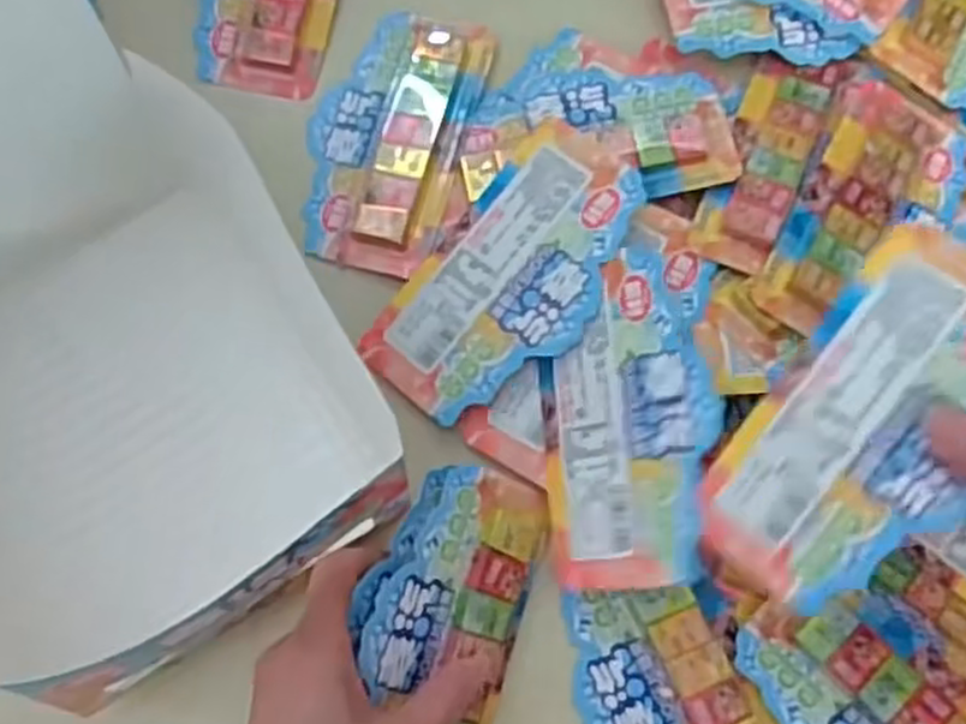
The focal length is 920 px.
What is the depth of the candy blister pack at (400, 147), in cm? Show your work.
Endpoints: (422, 17), (352, 268)
Real size ≈ 13.2 cm
Apparent size = √((422 - 352)² + (268 - 17)²) = 261 px
Distance from the camera = focal length · real size / apparent size = 920 · 13.2 / 261 = 46.5 cm
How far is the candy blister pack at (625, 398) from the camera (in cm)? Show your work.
Endpoints: (631, 245), (623, 590)
Real size ≈ 15.0 cm
Apparent size = √((631 - 623)² + (590 - 245)²) = 345 px
Distance from the camera = focal length · real size / apparent size = 920 · 15.0 / 345 = 40.0 cm
